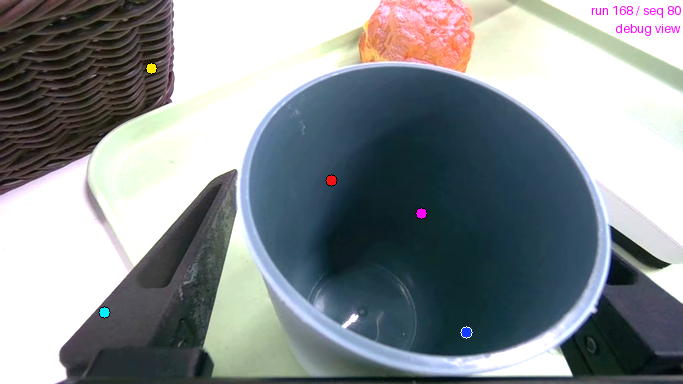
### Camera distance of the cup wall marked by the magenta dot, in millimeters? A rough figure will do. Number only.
124

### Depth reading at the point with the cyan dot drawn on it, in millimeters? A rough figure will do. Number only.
67

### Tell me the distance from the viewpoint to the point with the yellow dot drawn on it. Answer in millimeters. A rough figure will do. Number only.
176

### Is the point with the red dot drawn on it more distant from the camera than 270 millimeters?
no

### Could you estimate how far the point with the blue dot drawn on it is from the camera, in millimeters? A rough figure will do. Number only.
106

